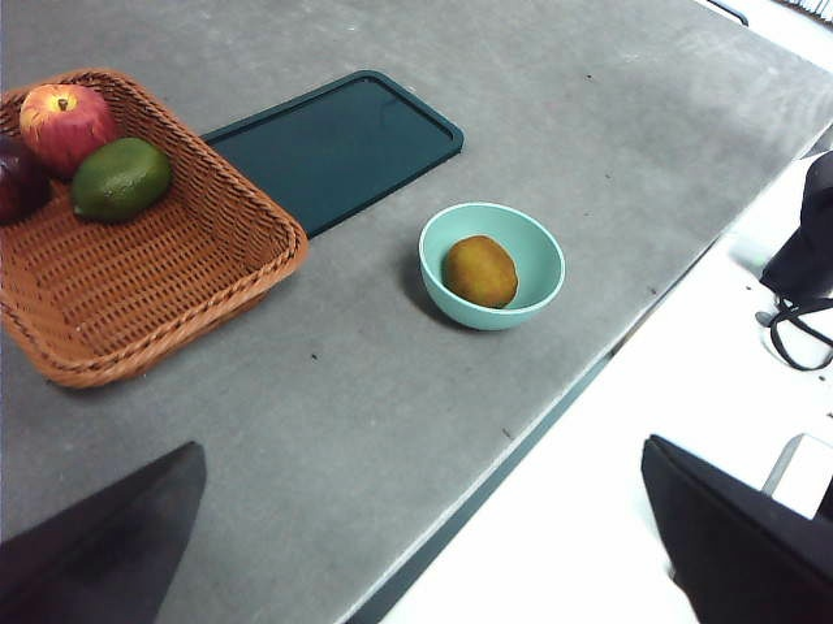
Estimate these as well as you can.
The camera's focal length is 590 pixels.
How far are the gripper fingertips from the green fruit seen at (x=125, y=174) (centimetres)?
43 cm
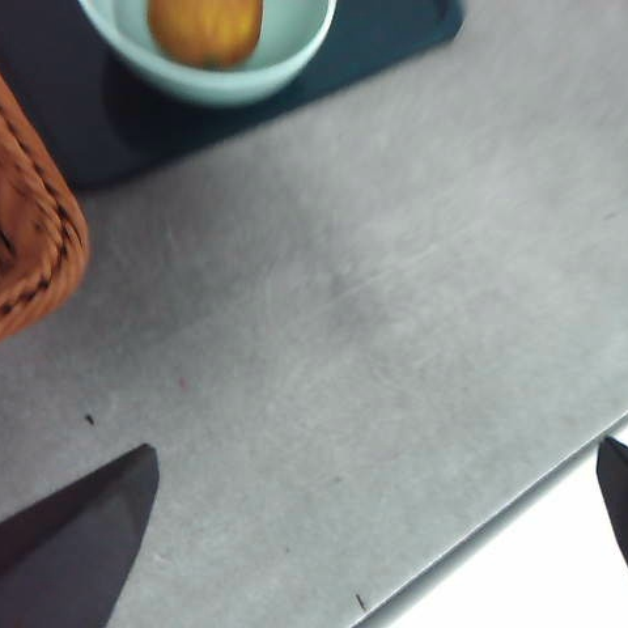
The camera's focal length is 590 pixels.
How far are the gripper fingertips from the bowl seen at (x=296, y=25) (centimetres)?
27 cm
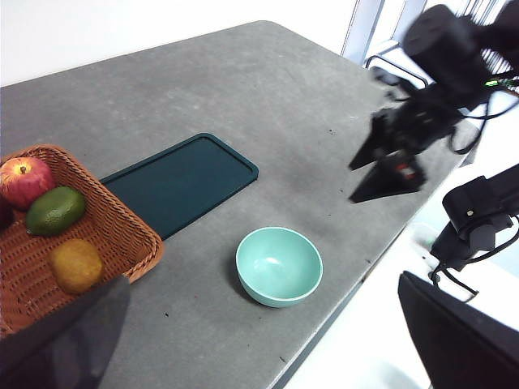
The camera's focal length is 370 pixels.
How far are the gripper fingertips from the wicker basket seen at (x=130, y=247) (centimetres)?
43 cm
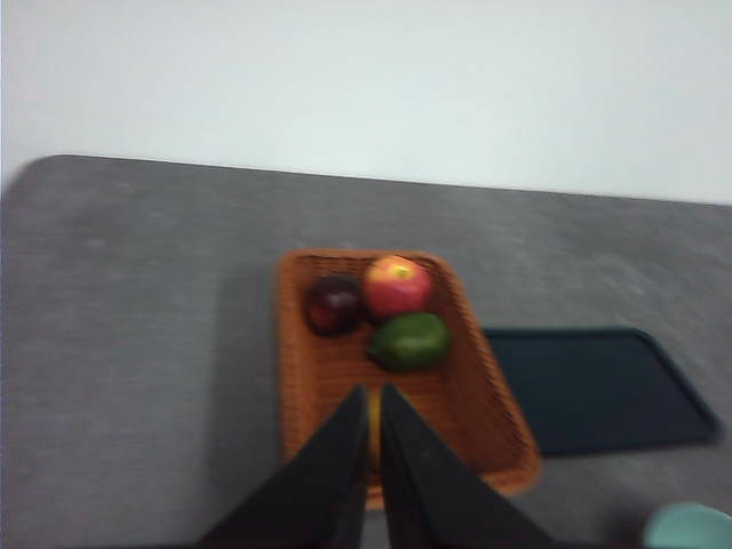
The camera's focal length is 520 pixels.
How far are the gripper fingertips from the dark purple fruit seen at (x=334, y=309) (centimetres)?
39 cm
